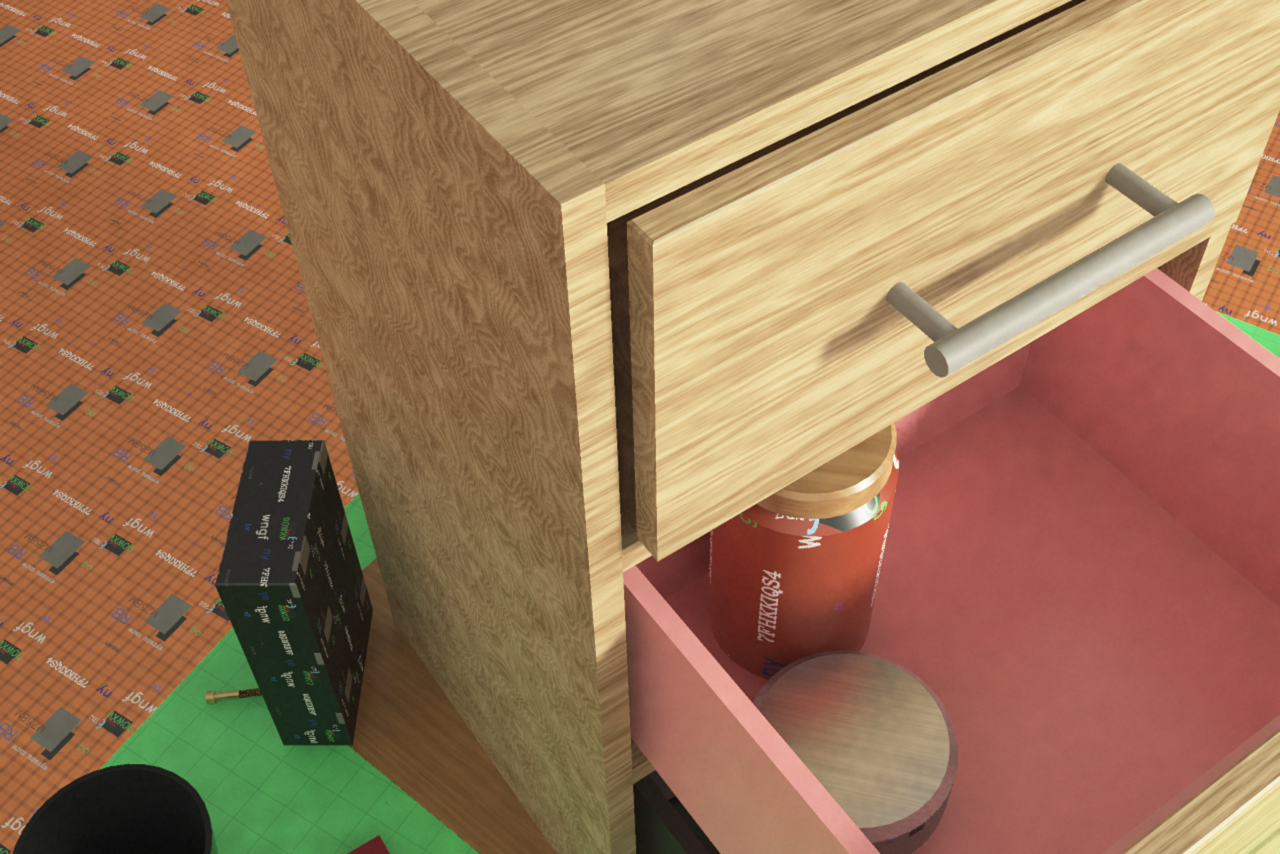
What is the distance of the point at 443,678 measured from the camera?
0.818m

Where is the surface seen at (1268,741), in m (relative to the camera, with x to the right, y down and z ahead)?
(0.198, 0.099, 0.459)

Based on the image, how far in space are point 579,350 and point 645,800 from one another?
311 mm

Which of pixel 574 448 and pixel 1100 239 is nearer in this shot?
pixel 574 448

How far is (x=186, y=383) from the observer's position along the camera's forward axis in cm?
198.6

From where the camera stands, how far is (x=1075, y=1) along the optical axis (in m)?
0.594

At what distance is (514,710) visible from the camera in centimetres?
69.5

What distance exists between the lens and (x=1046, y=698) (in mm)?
630

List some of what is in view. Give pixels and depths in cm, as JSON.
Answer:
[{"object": "box", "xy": [297, 591], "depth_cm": 69.8}, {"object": "can", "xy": [868, 741], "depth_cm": 57.9}]

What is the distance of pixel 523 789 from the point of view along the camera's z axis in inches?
30.25

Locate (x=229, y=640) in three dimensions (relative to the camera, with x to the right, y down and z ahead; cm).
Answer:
(-24.4, 12.7, 86.6)

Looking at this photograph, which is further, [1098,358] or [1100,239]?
[1098,358]

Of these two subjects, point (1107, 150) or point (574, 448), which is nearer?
point (574, 448)

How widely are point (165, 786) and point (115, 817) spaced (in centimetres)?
3.9

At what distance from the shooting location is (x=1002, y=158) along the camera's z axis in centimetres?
45.2

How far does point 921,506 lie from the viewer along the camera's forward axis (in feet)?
2.288

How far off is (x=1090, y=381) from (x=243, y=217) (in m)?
1.737

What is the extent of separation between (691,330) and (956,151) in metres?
0.099
